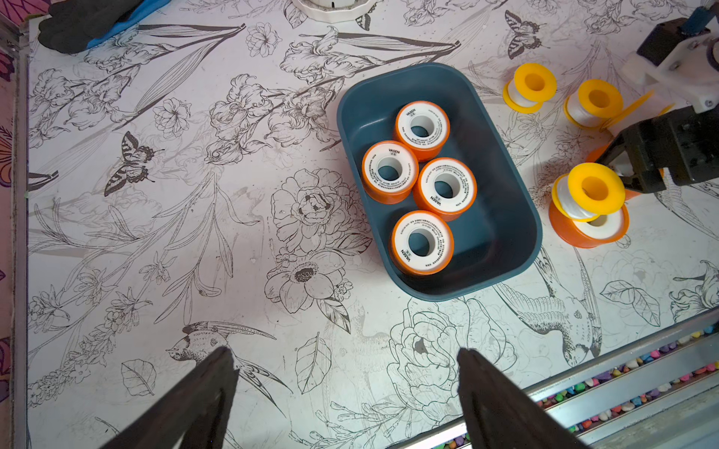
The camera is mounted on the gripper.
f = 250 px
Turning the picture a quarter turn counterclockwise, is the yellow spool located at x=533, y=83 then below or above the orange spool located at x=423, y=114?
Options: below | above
above
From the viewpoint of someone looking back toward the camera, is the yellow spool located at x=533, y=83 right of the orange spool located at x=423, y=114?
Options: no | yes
no
